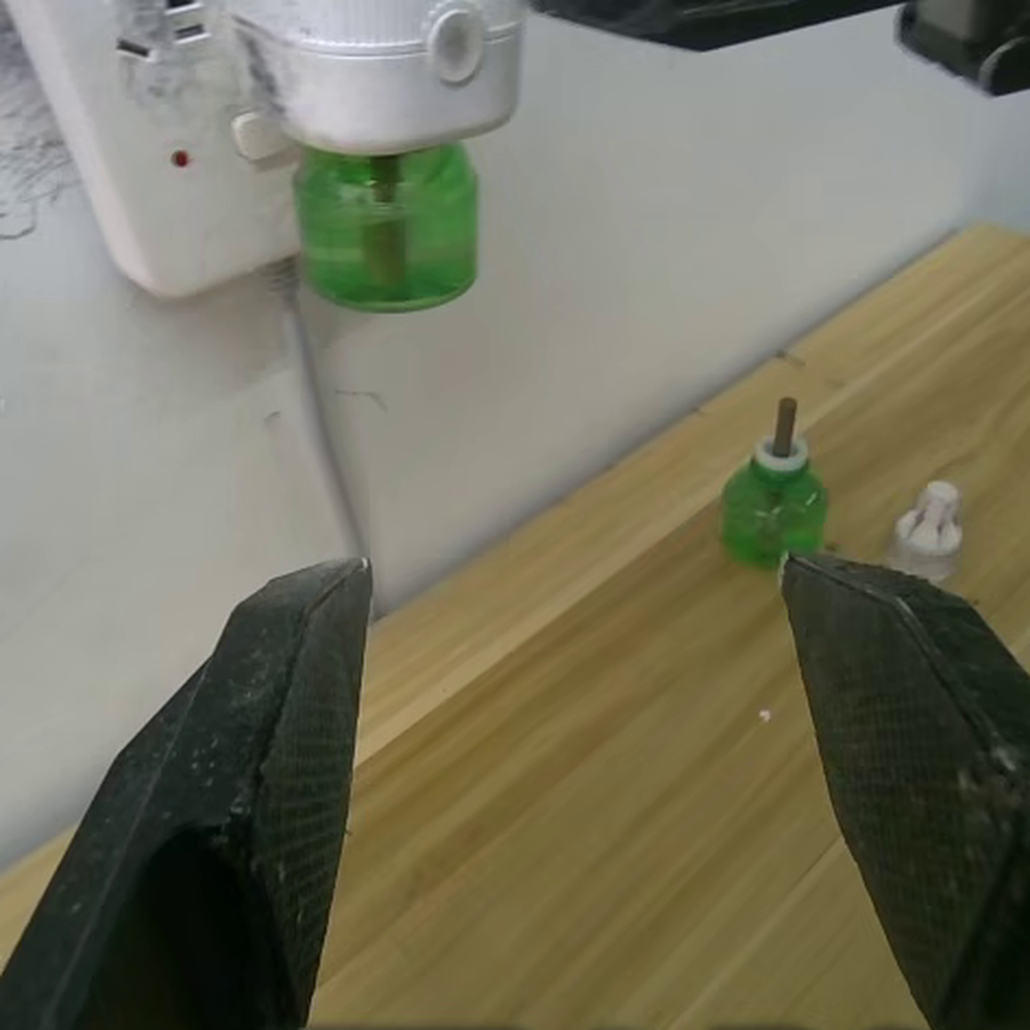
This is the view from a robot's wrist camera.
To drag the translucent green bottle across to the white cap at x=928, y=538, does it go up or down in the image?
Down
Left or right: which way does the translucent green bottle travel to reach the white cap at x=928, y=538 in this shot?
Right
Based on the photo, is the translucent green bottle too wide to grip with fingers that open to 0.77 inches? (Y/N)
Y
